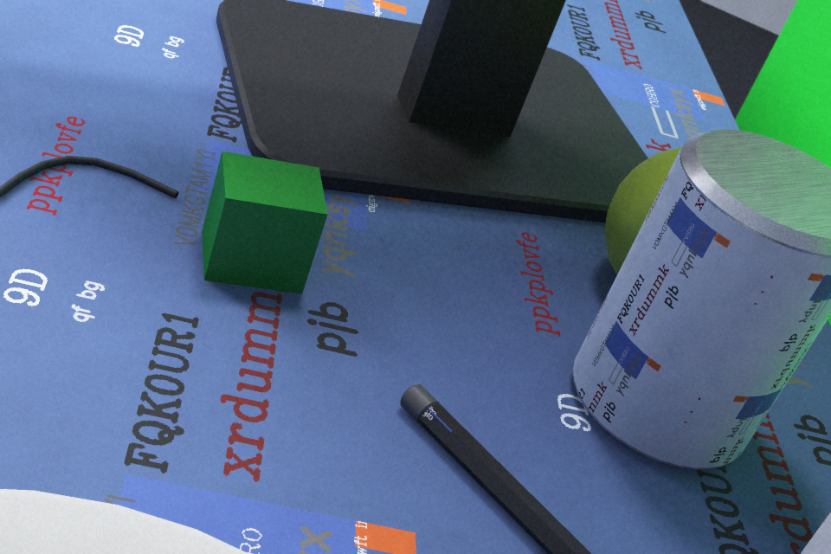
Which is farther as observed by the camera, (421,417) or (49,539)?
(421,417)

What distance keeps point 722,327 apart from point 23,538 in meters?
0.23

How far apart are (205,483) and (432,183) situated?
0.702ft

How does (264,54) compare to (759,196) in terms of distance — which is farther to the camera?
(264,54)

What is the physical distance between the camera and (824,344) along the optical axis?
56.7 cm

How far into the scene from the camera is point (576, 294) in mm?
535

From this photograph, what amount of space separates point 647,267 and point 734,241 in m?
0.04

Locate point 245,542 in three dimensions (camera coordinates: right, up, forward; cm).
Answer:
(-5.1, -8.0, 37.0)

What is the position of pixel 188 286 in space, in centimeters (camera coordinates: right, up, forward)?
(-8.5, -0.4, 45.8)

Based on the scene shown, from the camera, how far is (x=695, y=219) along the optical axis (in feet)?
1.35

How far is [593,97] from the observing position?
68.4 cm

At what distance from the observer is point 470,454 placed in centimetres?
41.9

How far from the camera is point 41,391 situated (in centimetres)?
39.3

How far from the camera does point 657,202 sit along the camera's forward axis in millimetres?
436

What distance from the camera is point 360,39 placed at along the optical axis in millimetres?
651

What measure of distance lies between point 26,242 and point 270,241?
8.9cm

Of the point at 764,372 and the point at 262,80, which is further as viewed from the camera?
the point at 262,80
